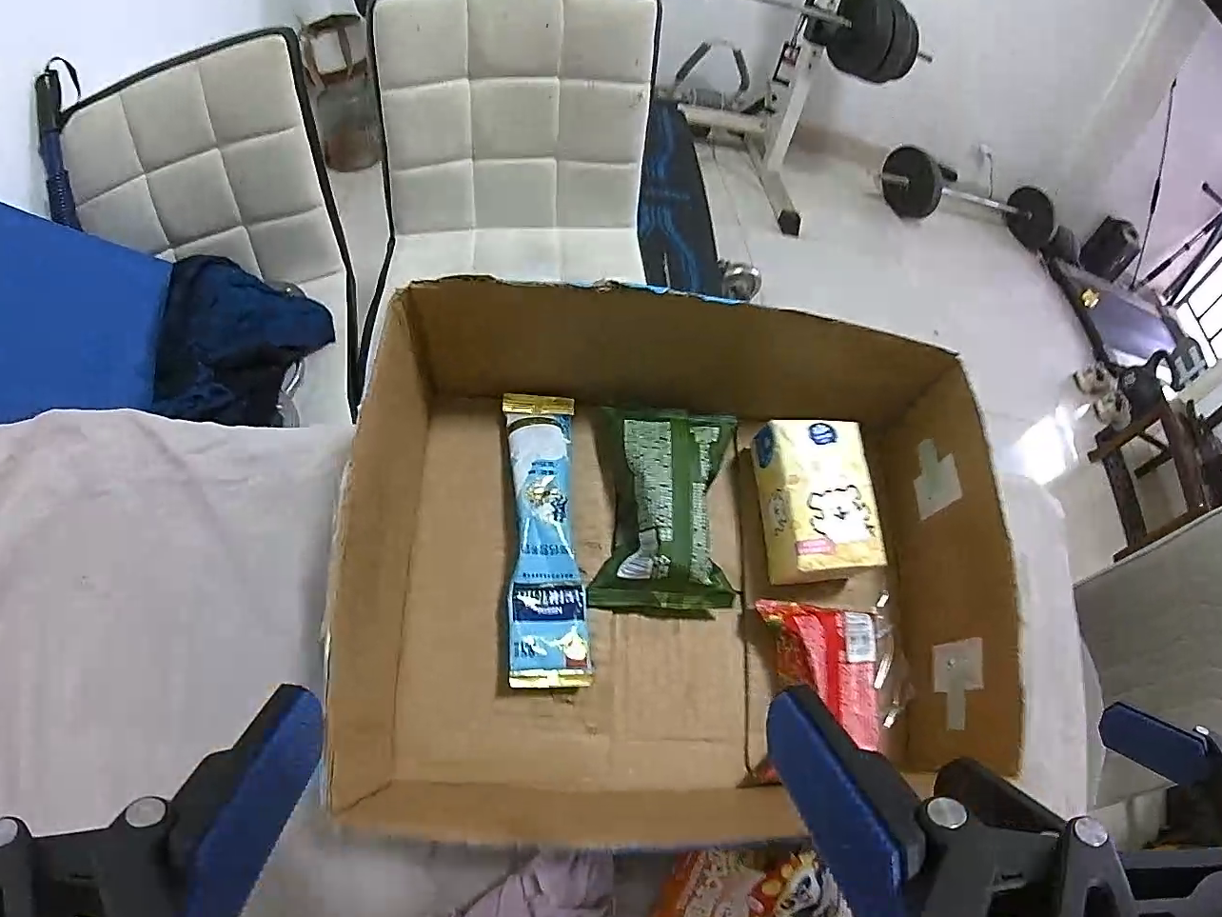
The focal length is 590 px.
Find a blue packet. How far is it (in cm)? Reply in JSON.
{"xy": [545, 629], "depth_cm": 29.9}
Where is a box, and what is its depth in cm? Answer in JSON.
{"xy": [820, 522], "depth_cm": 29.0}
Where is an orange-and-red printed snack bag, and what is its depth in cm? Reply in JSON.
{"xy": [825, 650], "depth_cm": 28.3}
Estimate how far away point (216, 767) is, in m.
0.077
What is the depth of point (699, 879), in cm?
26.3
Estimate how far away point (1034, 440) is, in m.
1.233
